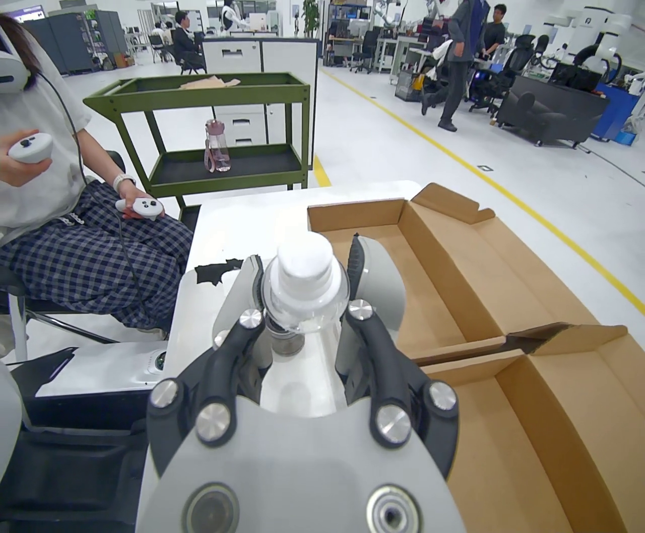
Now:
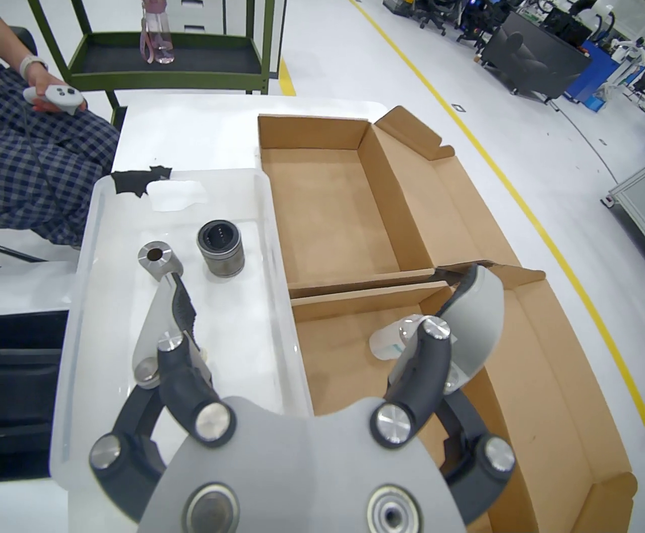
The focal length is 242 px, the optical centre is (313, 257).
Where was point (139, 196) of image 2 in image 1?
[215, 284]
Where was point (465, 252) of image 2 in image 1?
[534, 315]
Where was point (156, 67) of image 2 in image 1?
[217, 175]
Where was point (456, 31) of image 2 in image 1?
[467, 103]
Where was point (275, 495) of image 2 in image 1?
on the gripper
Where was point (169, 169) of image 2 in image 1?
[241, 261]
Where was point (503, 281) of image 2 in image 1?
[584, 343]
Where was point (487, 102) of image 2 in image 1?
[512, 157]
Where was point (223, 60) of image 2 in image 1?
[271, 163]
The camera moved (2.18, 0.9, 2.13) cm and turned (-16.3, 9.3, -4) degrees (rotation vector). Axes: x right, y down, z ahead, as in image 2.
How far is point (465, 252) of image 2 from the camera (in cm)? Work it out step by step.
Same point in image 1: (534, 315)
Lens distortion: too large to triangulate
Estimated depth: about 42.0 cm
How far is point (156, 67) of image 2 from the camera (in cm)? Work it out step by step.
Same point in image 1: (217, 175)
Lens distortion: too large to triangulate
Estimated depth: about 82.9 cm
